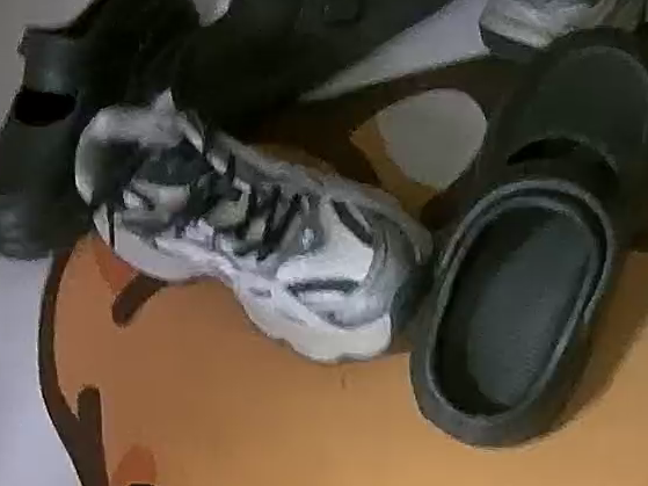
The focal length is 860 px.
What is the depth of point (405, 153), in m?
0.585
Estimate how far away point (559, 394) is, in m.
0.470
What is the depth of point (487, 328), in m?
0.470
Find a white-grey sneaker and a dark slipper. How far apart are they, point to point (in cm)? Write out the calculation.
White-grey sneaker: pixel (320, 258), depth ≈ 48.6 cm
Dark slipper: pixel (577, 158), depth ≈ 46.4 cm
Offset in the image plane ≈ 15.4 cm
Depth offset = 48.6 − 46.4 = 2.2 cm
Total distance = √(offset in the image plane² + depth offset²) = √(15.4² + 2.2²) = 15.6 cm
